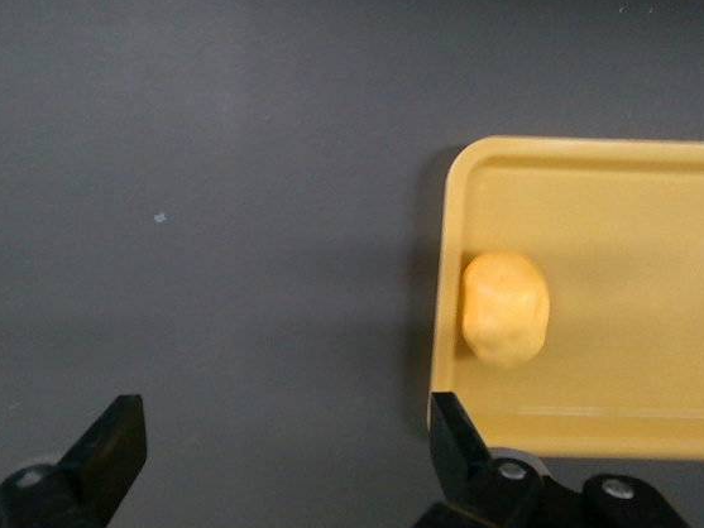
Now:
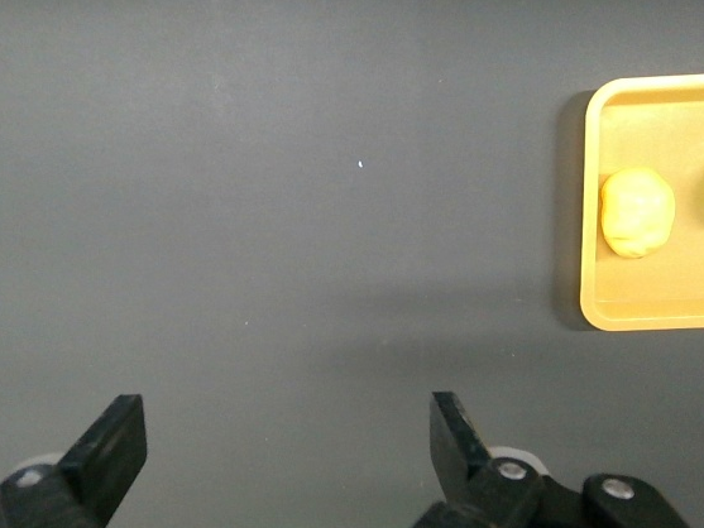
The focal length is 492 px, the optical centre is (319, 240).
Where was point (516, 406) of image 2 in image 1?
[355, 523]
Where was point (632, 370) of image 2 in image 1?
hidden
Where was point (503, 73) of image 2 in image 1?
[348, 116]
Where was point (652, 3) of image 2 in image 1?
[540, 40]
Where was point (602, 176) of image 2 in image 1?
[469, 254]
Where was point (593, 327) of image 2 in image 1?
hidden
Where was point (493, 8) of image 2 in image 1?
[337, 29]
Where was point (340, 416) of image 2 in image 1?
[139, 525]
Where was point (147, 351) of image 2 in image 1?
out of view
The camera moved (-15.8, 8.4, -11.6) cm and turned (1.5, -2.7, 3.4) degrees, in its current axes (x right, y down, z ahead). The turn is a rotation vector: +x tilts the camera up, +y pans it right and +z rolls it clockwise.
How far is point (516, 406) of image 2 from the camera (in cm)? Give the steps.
Same point in image 1: (355, 523)
Lens distortion: small
With the camera's turn undone = (355, 523) rotated by (-1.5, 2.7, -3.4) degrees = (397, 539)
Disparity in y = 539 - 406 = 133 px
Pixels from centre = 539 - 240 = 299 px
Depth = (focal length × move down - pixels from centre × move ahead) / disparity = (492 × 8.4 - 299 × (-11.6)) / 133 = (4132.8 - (-3468.4)) / 133 = 7601.2 / 133 = 57.2 cm
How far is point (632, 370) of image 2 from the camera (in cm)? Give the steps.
Same point in image 1: hidden, so can't triangulate
Depth ≈ 56.0 cm
